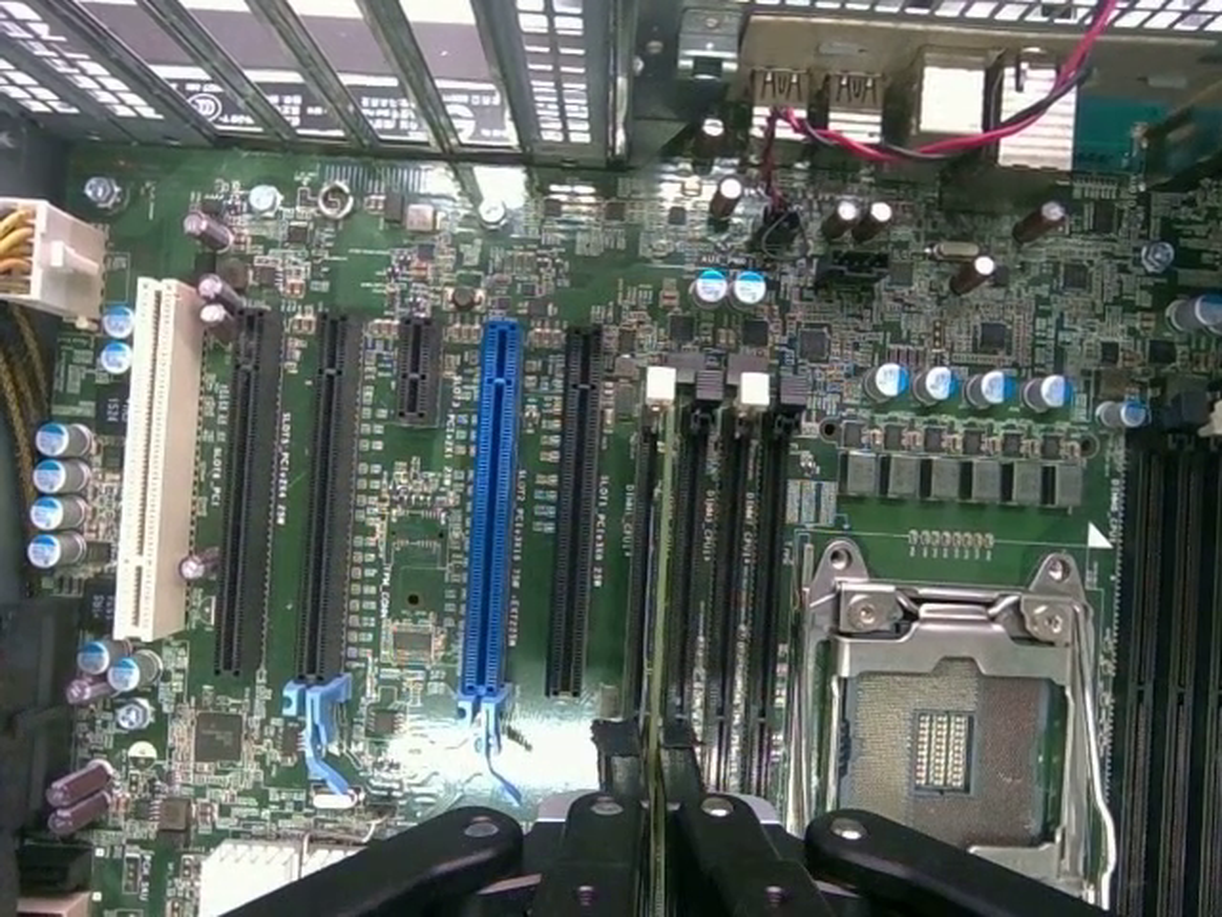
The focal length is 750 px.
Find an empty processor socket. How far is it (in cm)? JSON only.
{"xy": [948, 719], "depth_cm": 18.6}
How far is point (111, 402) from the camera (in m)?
0.188
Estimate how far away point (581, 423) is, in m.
0.188
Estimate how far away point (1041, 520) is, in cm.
19.0
